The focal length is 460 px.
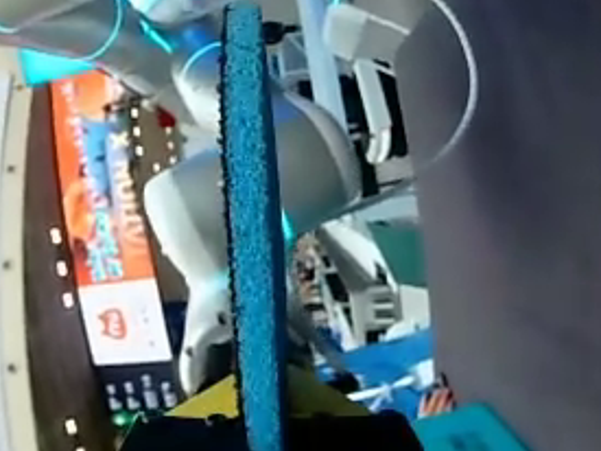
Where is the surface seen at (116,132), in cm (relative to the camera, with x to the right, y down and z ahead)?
(-289.4, -144.1, 679.1)

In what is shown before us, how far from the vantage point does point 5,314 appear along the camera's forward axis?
580.2 centimetres

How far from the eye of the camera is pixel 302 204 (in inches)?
14.29

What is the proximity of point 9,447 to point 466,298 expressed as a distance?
22.259ft

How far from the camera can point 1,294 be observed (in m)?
5.835

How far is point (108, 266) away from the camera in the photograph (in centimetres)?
713.8

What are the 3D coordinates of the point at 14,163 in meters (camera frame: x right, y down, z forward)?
(-4.360, -0.887, 6.047)

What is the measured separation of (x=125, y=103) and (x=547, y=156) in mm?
7185

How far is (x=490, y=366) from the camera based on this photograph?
661 mm

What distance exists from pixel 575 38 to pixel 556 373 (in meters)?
0.358

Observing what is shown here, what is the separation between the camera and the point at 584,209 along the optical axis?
0.377 metres

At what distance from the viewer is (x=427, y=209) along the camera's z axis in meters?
0.897

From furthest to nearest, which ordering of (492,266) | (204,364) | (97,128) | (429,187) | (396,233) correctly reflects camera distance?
(97,128), (396,233), (429,187), (492,266), (204,364)

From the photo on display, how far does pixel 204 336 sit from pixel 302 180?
139 mm

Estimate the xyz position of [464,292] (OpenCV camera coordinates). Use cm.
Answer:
(27.8, 11.5, 74.6)

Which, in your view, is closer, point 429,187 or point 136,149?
point 429,187

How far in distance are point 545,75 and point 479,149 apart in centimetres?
20.9

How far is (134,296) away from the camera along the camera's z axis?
286.25 inches

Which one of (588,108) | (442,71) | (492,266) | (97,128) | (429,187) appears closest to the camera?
(588,108)

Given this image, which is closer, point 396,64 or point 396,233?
point 396,64

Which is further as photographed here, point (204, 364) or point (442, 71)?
point (442, 71)

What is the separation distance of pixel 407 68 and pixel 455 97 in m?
0.230

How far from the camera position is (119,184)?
6.929m
